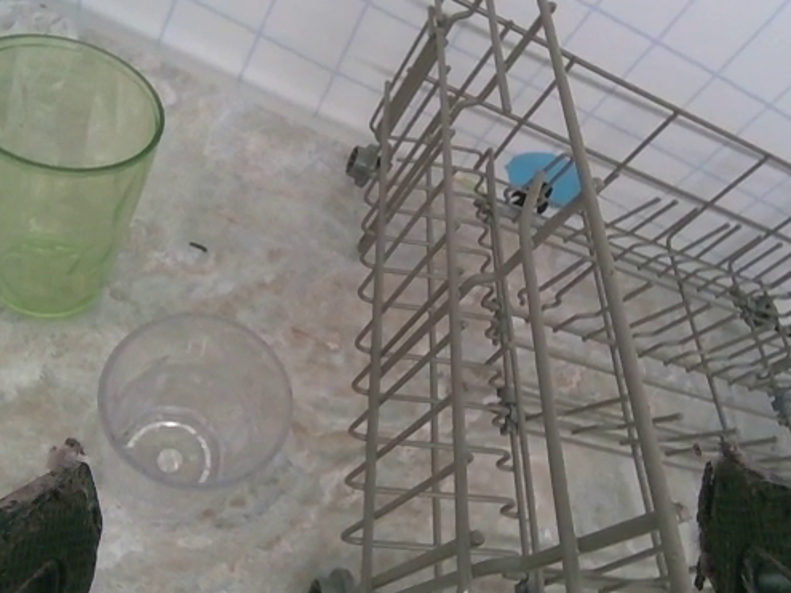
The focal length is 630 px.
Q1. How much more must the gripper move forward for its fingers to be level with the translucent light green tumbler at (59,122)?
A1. roughly 24.2 centimeters

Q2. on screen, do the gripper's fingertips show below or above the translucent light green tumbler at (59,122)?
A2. below

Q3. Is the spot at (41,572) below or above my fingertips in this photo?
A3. below

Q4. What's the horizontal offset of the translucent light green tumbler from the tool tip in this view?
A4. left 16.9 centimeters

